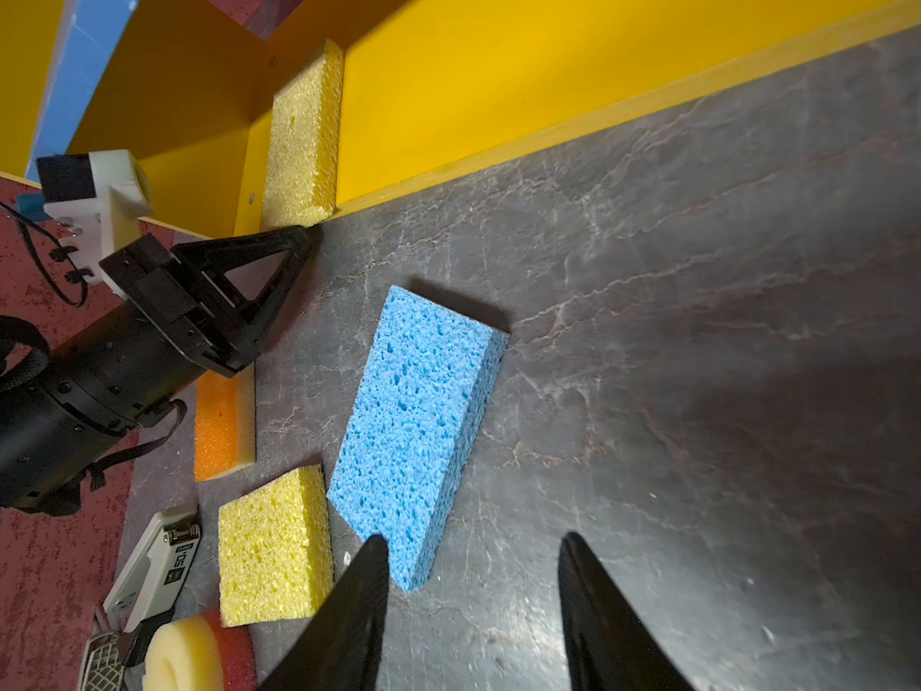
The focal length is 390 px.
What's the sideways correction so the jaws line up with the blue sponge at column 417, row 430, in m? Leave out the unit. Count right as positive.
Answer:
-0.024
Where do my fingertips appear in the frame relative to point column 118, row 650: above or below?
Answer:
above
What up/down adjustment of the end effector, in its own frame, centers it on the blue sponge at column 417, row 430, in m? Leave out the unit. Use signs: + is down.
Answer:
0.032
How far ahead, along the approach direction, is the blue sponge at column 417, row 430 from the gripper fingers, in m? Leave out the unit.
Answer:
0.086
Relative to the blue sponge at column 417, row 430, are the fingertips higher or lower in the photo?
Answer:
lower
